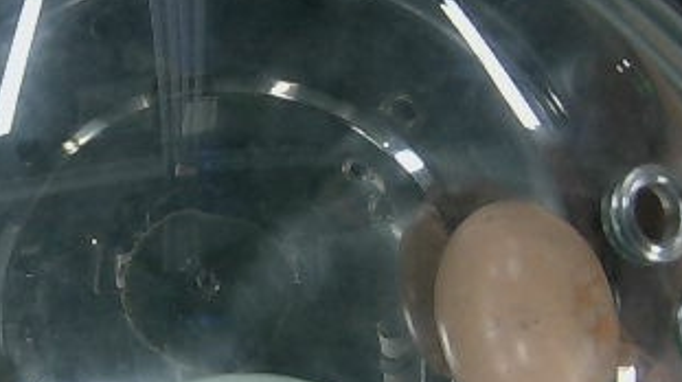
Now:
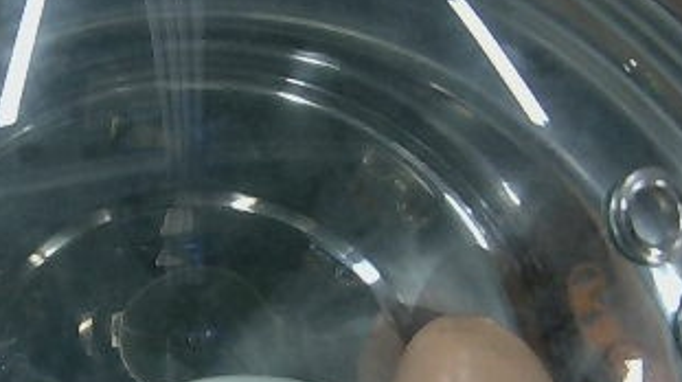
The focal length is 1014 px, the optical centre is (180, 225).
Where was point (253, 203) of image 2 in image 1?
[285, 88]
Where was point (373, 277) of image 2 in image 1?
[417, 166]
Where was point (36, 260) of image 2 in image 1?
[66, 149]
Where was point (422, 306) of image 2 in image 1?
[469, 192]
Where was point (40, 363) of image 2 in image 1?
[70, 257]
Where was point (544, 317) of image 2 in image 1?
[598, 201]
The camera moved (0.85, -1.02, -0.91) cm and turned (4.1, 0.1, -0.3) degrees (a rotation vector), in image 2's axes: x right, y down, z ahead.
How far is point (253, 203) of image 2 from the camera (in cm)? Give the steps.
Match in image 1: (285, 88)
Lens distortion: small
Corrected for the turn = (285, 88) rotated by (-4.1, -0.1, 0.3) degrees = (283, 162)
Shift in y = 162 − 203 = -41 px
Pixels from centre = 162 − 225 = -63 px
Depth = (focal length × move down − pixels from centre × move ahead) ÷ shift = (1014 × (-1.02) − (-63) × (-0.91)) ÷ (-41) = (-1034.28 − 57.33) ÷ (-41) = -1091.61 ÷ (-41) = 26.6 cm
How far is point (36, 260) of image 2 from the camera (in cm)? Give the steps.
Match in image 1: (66, 149)
Lens distortion: small
Corrected for the turn = (66, 149) rotated by (-4.1, -0.1, 0.3) degrees = (65, 221)
Shift in y = 221 − 260 = -39 px
Pixels from centre = 221 − 225 = -4 px
Depth = (focal length × move down − pixels from centre × move ahead) ÷ shift = (1014 × (-1.02) − (-4) × (-0.91)) ÷ (-39) = (-1034.28 − 3.64) ÷ (-39) = -1037.92 ÷ (-39) = 26.6 cm
